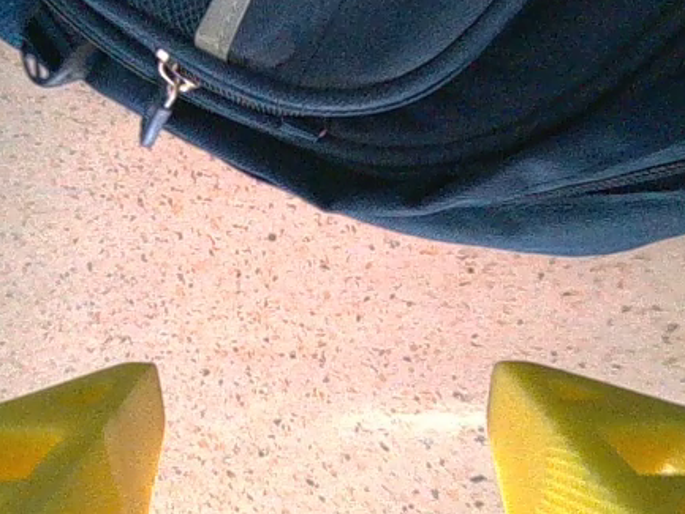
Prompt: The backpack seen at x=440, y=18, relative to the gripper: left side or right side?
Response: right

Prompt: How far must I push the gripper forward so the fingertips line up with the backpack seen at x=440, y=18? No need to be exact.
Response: approximately 6 cm

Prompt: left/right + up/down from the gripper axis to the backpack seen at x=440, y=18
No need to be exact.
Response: right: 2 cm, up: 4 cm

